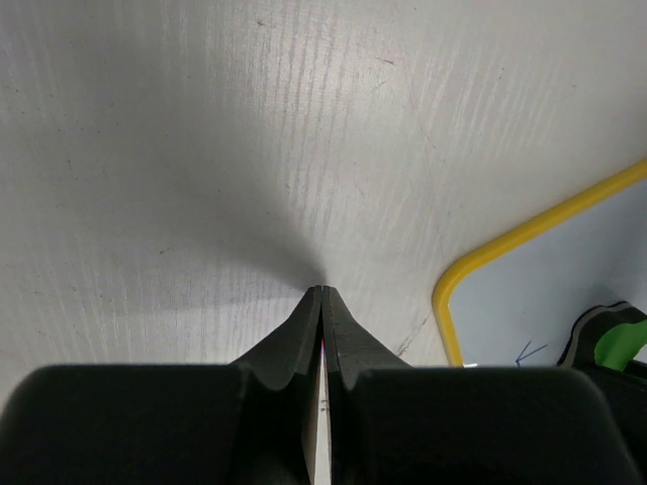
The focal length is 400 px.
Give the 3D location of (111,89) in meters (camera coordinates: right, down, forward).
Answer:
(-0.050, -0.041, 0.100)

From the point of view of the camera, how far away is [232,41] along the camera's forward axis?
0.101 metres

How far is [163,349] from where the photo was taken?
147mm

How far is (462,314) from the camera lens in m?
0.181

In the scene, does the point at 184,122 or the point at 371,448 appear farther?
the point at 184,122

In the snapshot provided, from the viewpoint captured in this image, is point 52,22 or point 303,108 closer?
point 52,22

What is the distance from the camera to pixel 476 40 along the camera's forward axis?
0.386 feet

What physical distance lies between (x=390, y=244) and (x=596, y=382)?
0.517 ft

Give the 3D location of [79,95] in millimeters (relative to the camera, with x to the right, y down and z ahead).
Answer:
(-58, -39, 99)

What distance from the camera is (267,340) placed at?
0.092 m

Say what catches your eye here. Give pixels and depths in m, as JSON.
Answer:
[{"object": "eraser", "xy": [619, 344], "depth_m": 0.204}]

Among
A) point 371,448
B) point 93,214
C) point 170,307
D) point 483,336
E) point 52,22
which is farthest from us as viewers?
point 483,336

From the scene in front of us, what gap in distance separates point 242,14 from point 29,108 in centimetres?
5.7

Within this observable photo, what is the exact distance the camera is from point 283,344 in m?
0.089

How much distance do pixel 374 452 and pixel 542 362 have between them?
23.5cm

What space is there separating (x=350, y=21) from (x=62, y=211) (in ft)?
0.315

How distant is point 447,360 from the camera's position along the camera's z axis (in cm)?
19.8

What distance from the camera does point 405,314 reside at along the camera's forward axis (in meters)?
0.172
